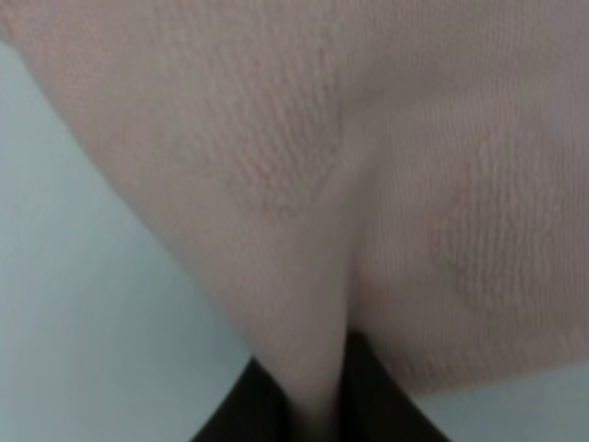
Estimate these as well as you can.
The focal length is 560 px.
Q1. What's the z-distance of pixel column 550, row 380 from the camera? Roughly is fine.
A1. approx. 13 centimeters

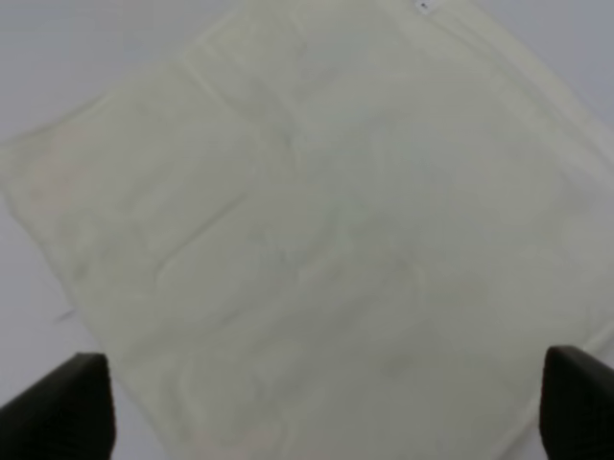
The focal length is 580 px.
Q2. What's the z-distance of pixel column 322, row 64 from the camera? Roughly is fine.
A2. approx. 31 centimeters

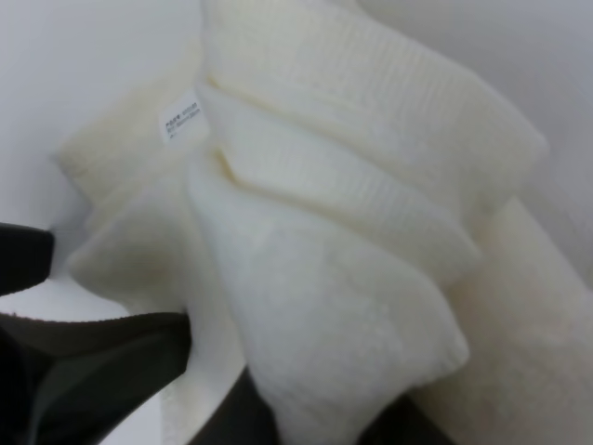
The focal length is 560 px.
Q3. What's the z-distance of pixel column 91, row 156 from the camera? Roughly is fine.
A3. approx. 21 centimeters

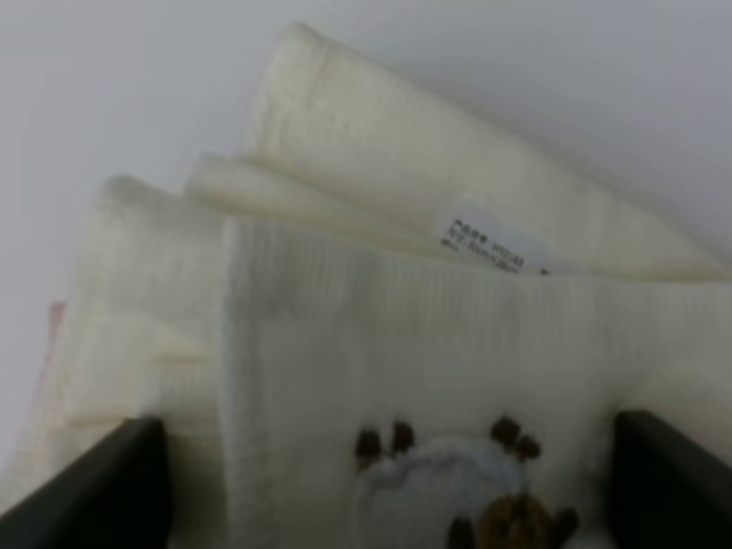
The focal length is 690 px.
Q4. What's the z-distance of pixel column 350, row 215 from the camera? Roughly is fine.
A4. approx. 13 centimeters

